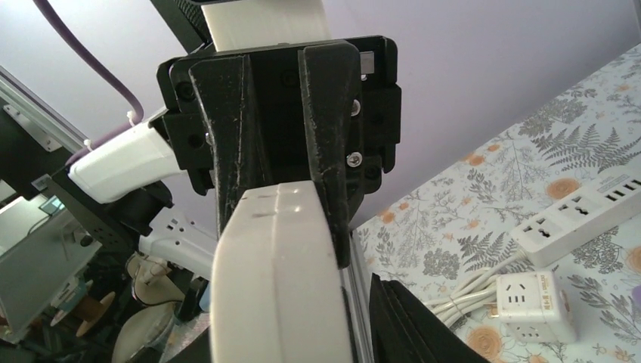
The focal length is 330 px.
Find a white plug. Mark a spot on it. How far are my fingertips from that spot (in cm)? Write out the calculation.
Where the fingertips would meet: pixel (328, 299), depth: about 9.5 cm
White plug: pixel (535, 314), depth: about 32.0 cm
Ahead = object depth - fingertip depth = 32.0 - 9.5 = 22.5 cm
Right of the fingertips: about 21.1 cm
Down from the fingertips: about 9.5 cm
Straight-line distance = sqrt(ahead^2 + right^2 + down^2) = sqrt(22.5^2 + 21.1^2 + 9.5^2) = 32.3 cm
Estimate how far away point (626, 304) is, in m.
0.327
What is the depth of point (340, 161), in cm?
8.3
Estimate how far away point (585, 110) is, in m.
0.543
